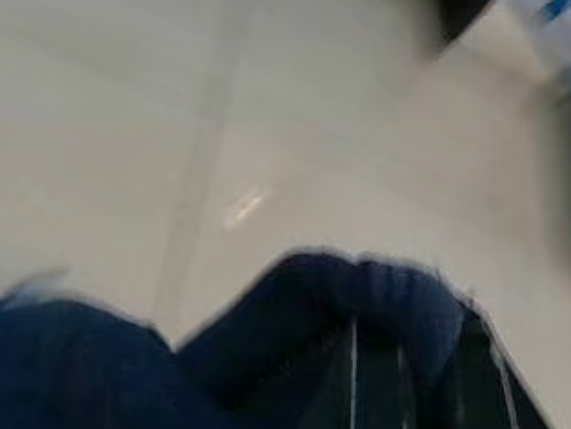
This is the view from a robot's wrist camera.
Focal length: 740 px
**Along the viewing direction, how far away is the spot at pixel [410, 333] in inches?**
3.5 inches.

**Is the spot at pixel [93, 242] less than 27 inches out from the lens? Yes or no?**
No.

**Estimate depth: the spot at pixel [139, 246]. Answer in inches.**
35.6 inches.

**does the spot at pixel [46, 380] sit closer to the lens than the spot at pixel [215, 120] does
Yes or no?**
Yes.

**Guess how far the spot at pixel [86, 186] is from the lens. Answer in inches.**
36.2 inches.

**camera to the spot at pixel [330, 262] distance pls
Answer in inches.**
4.2 inches.

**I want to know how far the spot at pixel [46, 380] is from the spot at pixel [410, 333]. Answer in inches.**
2.6 inches.

